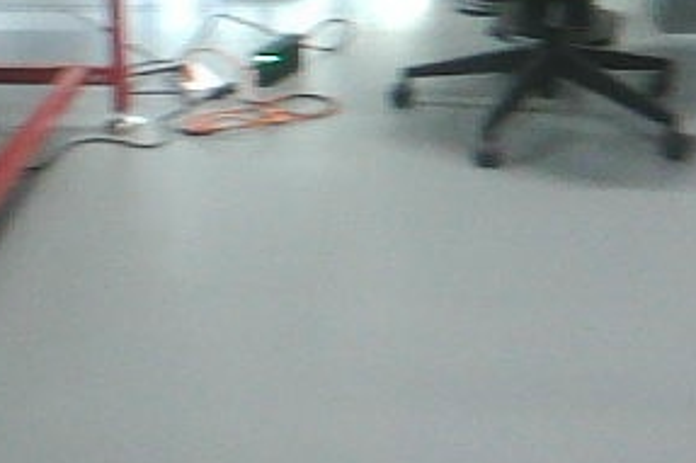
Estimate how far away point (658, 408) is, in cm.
165.1
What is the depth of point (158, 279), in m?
2.08
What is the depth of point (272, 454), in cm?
160.6
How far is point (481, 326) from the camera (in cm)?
186.4
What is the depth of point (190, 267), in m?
2.08
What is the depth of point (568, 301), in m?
1.99
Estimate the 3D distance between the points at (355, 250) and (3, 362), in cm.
70.6
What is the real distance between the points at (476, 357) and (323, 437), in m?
0.30
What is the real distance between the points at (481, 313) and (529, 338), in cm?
8.5
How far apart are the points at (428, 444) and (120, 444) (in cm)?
41.9
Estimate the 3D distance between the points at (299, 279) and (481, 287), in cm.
31.5
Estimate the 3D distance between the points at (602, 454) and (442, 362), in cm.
31.2
